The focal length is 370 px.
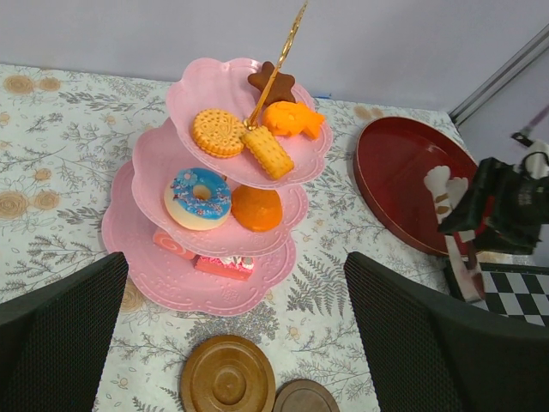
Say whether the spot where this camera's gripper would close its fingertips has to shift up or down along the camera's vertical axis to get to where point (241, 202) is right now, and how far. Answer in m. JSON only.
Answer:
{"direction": "up", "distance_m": 0.024}

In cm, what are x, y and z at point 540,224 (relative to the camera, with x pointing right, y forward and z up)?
(32.9, 48.3, -2.3)

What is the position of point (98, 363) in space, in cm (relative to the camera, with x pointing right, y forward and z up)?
(-5.7, 11.3, -5.1)

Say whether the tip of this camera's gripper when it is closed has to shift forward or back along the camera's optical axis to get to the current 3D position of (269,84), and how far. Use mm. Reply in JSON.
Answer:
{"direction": "forward", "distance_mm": 156}

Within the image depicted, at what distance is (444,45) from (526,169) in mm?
330

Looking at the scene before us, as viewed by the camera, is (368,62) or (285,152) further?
(368,62)

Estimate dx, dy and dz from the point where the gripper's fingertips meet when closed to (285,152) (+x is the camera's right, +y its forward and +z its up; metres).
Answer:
(0.024, 0.179, 0.067)

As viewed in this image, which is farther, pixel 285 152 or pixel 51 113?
pixel 51 113

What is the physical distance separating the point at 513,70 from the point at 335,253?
23.09 inches

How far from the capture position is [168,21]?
530 millimetres

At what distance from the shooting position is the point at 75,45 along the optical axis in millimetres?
523

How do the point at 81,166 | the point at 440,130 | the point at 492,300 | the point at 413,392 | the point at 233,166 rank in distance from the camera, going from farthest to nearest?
the point at 440,130
the point at 492,300
the point at 81,166
the point at 233,166
the point at 413,392

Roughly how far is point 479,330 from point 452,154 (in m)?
0.79

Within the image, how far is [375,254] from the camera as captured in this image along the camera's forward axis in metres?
0.59

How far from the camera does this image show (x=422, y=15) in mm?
644

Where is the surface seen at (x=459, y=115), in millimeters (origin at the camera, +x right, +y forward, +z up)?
(437, 915, 215)

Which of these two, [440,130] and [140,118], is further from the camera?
[440,130]

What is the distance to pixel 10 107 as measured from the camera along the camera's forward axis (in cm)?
48.2

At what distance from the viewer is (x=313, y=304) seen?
507 mm

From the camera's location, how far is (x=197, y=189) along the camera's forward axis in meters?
0.38

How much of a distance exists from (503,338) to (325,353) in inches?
17.63

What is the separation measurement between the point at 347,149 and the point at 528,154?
273mm

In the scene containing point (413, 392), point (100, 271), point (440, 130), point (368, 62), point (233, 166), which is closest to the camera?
point (413, 392)

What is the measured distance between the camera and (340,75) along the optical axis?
719 mm

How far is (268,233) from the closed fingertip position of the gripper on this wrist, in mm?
255

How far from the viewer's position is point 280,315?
48.1cm

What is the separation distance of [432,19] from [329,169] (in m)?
0.31
